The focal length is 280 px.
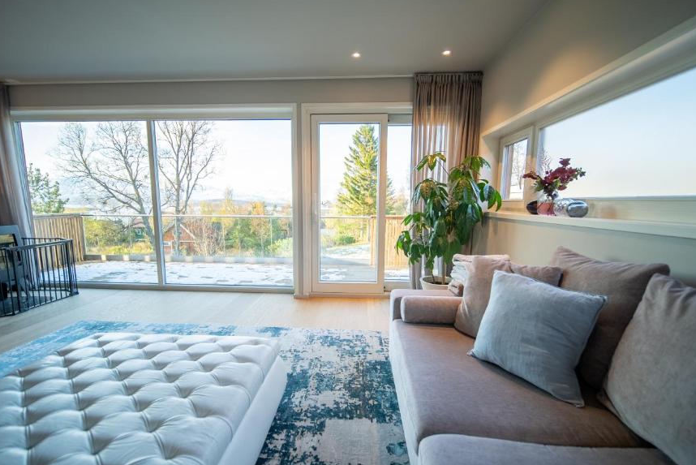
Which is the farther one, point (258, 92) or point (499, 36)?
point (258, 92)

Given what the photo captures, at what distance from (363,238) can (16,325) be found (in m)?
3.61

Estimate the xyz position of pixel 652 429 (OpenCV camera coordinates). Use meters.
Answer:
(0.89, 0.58, 0.83)

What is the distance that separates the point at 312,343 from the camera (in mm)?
2336

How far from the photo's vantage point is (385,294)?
142 inches

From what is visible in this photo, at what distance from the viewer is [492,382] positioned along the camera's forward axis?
3.77 ft

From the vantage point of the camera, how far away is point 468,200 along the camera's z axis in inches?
107

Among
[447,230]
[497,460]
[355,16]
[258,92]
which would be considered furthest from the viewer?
[258,92]

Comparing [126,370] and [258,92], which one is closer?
[126,370]

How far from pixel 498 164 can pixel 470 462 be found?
2954 mm

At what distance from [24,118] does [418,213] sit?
511cm

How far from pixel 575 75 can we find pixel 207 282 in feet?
14.3

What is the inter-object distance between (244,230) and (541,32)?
12.7ft

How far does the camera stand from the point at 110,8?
7.03 feet

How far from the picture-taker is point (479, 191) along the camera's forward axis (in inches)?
108

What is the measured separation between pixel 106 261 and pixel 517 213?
5.39 m

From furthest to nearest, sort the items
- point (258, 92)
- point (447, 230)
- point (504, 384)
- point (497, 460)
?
point (258, 92), point (447, 230), point (504, 384), point (497, 460)

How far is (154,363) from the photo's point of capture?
1342 mm

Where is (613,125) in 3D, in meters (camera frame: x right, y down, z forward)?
(1.54, -0.62, 1.71)

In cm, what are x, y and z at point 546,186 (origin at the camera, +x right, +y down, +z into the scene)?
(140, -32, 205)

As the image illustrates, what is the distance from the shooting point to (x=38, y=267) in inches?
133

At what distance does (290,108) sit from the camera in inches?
135

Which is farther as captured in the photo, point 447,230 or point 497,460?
point 447,230
